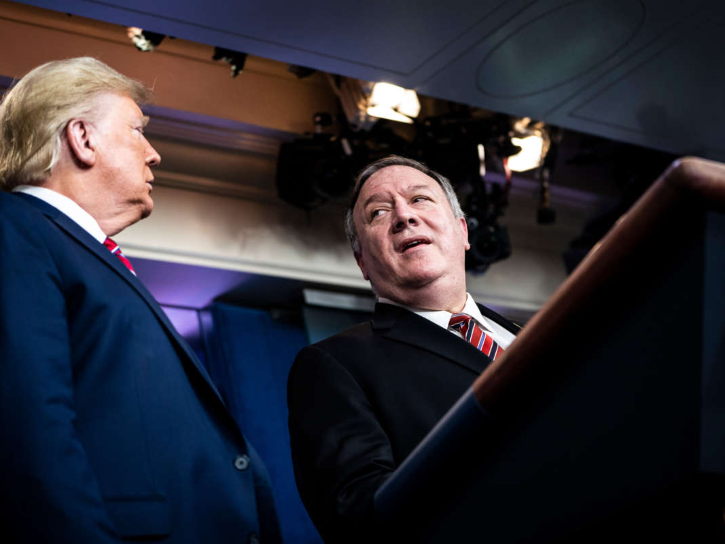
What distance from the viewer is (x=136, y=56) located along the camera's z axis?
4007 mm

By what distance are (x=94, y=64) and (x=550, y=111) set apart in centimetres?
232

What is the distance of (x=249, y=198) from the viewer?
14.3ft

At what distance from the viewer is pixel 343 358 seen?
1.33 meters

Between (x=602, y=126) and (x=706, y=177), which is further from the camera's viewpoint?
(x=602, y=126)

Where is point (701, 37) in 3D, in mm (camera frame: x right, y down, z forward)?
(1227, -847, 2996)

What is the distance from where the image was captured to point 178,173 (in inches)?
163

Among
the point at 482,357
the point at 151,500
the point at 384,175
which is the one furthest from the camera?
the point at 384,175

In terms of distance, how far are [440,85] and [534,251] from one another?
2073 mm

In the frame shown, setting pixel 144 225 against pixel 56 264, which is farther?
pixel 144 225

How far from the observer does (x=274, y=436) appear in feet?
13.9

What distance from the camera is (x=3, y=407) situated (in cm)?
95

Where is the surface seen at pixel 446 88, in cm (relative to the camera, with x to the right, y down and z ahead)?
(33, -72, 325)

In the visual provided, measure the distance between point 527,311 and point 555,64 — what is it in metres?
2.09

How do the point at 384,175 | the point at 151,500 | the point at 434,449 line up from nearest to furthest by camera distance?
the point at 434,449 → the point at 151,500 → the point at 384,175

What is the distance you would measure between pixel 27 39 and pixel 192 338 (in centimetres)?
190

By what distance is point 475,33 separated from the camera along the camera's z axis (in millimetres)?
2891

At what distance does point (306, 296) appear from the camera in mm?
4483

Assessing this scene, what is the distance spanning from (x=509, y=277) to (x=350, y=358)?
373 centimetres

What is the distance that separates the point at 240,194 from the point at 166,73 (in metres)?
0.71

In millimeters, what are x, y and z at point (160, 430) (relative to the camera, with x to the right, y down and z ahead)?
(-283, 223, 1148)

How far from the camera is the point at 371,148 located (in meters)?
4.01
